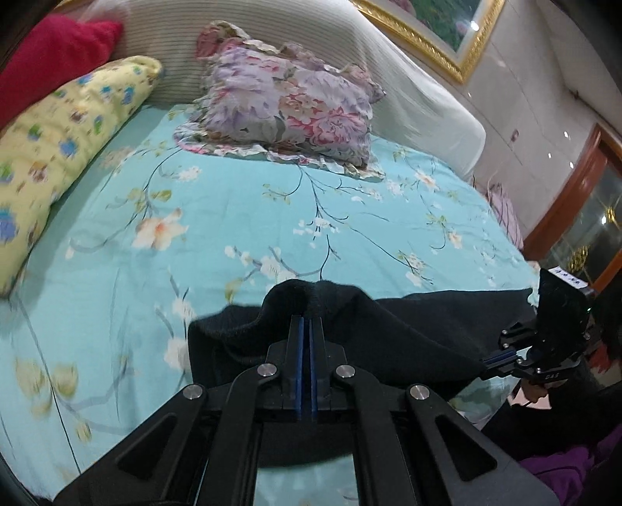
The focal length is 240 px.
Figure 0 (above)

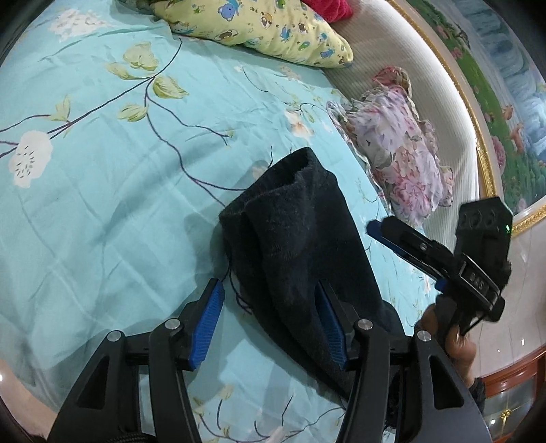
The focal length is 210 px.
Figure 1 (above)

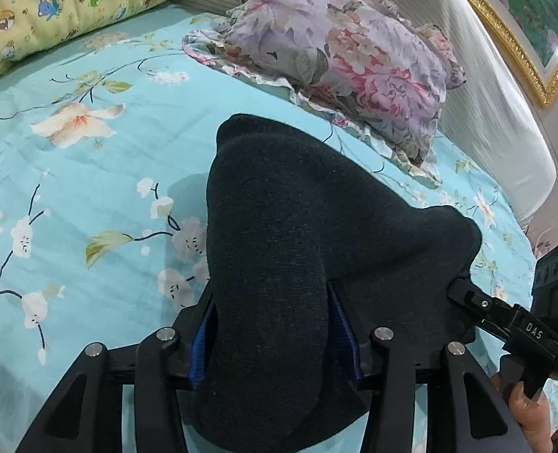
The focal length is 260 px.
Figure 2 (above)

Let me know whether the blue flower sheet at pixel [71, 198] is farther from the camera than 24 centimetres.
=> No
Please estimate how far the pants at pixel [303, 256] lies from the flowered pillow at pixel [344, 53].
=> 31.4 centimetres
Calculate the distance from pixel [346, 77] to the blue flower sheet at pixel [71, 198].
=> 33.1 centimetres
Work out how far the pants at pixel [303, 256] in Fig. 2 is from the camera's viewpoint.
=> 9.3 centimetres
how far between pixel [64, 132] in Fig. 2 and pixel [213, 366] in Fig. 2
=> 18.0 centimetres
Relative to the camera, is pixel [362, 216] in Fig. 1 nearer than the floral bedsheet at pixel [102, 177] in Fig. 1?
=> No
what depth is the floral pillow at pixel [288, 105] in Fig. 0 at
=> 37.3 centimetres
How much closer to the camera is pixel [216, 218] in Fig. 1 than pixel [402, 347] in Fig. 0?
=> 4.9 centimetres
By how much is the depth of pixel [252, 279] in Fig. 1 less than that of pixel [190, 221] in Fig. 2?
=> 3.1 centimetres
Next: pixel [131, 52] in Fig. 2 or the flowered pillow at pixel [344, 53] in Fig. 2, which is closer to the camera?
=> Pixel [131, 52] in Fig. 2
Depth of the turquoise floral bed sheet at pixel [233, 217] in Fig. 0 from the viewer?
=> 28.3 centimetres
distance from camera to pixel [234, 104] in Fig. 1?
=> 17.5 centimetres
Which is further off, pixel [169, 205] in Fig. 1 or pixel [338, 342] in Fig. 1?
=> Pixel [169, 205] in Fig. 1
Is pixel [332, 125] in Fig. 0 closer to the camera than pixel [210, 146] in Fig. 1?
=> No
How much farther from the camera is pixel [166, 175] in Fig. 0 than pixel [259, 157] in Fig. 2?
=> 17.8 centimetres
